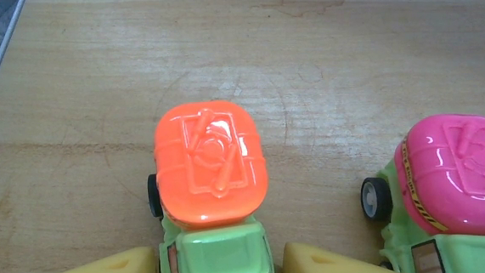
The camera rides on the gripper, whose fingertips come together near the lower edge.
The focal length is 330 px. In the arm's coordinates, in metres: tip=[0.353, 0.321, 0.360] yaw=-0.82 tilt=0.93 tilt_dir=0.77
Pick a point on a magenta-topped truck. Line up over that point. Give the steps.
Magenta-topped truck: pixel (443, 178)
Spot straight below the gripper: (219, 260)
Offset right in the picture ~ 0.051 m
Offset up in the picture ~ 0.012 m
Picture right, in the arm's axes = (cos(yaw), sin(yaw)) = (cos(-0.82), sin(-0.82)) = (0.682, -0.731)
Picture up, in the arm's axes = (-sin(yaw), cos(yaw)) = (0.731, 0.682)
Move = offset right * picture right + offset up * picture up = 0.051 * (0.682, -0.731) + 0.012 * (0.731, 0.682) = (0.044, -0.029) m
Target = tip + move = (0.353, 0.321) + (0.044, -0.029) = (0.397, 0.292) m
Distance to move = sqrt(0.044**2 + (-0.029)**2) = 0.053 m
Already lined up (within 0.02 m)? 0.053 >= 0.02, so no
